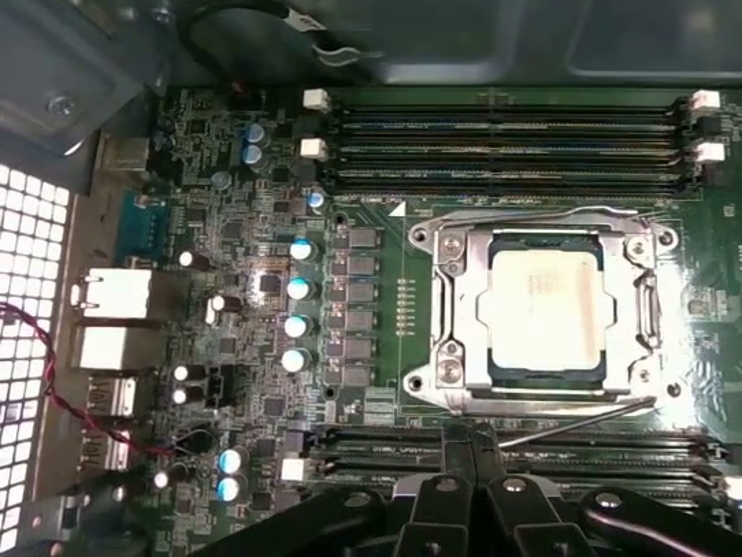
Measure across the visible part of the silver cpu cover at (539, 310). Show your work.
Physical span ≈ 8.4 cm
Edge pixels: (431, 307), (659, 314)
Apparent span = sqrt((659 - 431)^2 + (314 - 307)^2) = 228 px
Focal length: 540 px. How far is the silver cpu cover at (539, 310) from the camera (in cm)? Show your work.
Distance = focal length * physical span / apparent span = 540 * 8.4 / 228 = 19.9 cm
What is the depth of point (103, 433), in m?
0.19
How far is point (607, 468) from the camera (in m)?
0.19
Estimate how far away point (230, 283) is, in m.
0.21
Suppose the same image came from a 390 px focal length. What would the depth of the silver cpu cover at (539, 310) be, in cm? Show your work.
Distance = focal length * physical span / apparent span = 390 * 8.4 / 228 = 14.4 cm
